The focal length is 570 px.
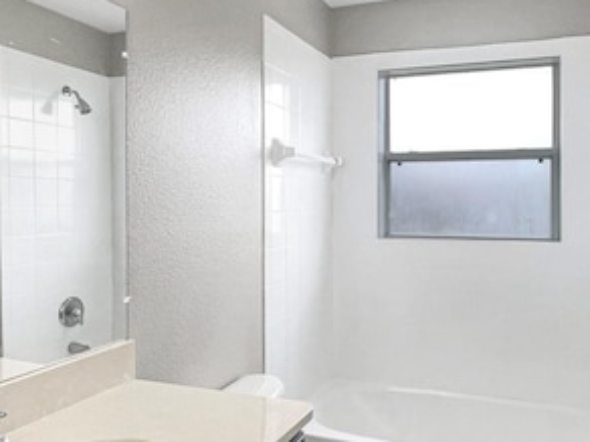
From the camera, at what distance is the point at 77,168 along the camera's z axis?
156cm

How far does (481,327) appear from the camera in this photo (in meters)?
2.92

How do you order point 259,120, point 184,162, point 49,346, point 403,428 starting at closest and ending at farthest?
point 49,346, point 184,162, point 259,120, point 403,428

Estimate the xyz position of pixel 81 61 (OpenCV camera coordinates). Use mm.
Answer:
(-552, -416, 1582)

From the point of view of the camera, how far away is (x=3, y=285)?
4.46 feet

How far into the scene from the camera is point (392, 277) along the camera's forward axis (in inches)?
123

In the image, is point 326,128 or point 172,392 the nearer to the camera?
point 172,392

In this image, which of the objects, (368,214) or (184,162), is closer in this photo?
(184,162)

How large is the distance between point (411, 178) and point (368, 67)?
26.1 inches

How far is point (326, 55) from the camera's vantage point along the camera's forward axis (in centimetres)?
320

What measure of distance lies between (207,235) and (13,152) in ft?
2.70

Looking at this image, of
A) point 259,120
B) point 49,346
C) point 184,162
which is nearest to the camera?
point 49,346

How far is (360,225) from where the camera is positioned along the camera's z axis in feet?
10.5

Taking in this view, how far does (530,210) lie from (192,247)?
185 cm

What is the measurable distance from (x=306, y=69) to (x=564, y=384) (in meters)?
2.07

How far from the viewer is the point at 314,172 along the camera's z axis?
9.95 feet

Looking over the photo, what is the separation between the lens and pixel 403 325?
10.2ft

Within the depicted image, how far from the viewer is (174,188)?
1928mm

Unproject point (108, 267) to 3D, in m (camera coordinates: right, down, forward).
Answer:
(-0.52, 0.14, 1.65)

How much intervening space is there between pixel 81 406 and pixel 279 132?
1.57 metres

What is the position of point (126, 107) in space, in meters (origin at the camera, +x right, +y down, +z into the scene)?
(-0.47, -0.32, 1.70)

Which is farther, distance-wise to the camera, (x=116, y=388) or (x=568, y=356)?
(x=568, y=356)

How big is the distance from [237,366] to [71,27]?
1345 mm
